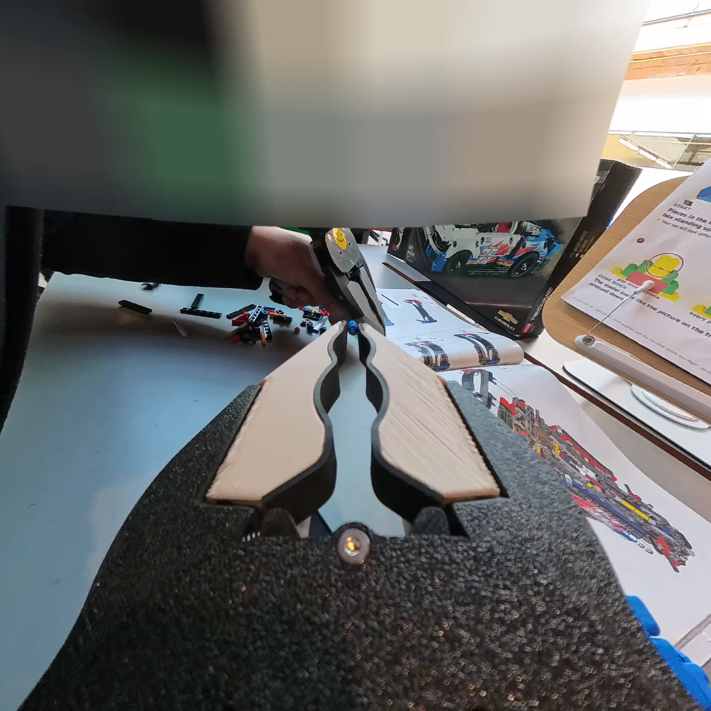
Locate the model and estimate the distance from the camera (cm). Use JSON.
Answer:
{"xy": [584, 484], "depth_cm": 26.3}

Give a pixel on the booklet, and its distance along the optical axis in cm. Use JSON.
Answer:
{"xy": [446, 334], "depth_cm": 43.1}

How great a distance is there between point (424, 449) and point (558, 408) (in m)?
0.325

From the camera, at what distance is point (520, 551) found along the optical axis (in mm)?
55

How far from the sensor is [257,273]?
1.194 ft

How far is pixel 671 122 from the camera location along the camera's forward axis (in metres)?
4.921

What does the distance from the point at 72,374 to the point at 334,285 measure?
24.6cm

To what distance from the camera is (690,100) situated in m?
4.733

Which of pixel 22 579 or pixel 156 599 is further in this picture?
pixel 22 579

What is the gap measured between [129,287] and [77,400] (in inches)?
8.90

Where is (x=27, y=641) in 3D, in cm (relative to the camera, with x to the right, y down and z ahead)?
(-14.2, 12.4, 12.9)

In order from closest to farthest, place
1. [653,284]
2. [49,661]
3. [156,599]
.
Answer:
[156,599], [49,661], [653,284]

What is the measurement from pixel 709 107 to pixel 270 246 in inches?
312.51

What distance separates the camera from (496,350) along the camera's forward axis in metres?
0.376

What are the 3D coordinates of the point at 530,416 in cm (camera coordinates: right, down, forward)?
(18.0, 6.3, 30.7)

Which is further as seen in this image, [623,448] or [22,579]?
[623,448]

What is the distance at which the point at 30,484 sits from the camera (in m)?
0.180

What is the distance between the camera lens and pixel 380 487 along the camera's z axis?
0.075 m

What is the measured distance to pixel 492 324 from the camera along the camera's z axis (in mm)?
547

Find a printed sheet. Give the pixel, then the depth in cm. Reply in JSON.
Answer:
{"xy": [634, 284], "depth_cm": 35.5}
